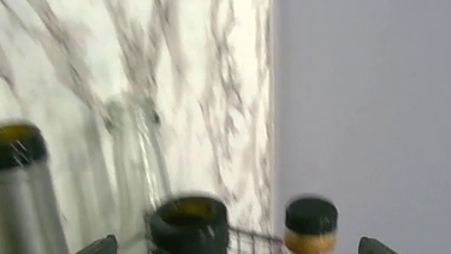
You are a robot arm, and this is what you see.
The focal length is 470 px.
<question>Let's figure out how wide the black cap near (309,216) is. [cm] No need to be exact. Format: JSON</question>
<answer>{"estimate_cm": 3}</answer>
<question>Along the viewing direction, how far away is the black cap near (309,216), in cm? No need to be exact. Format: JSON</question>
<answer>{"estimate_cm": 25}</answer>
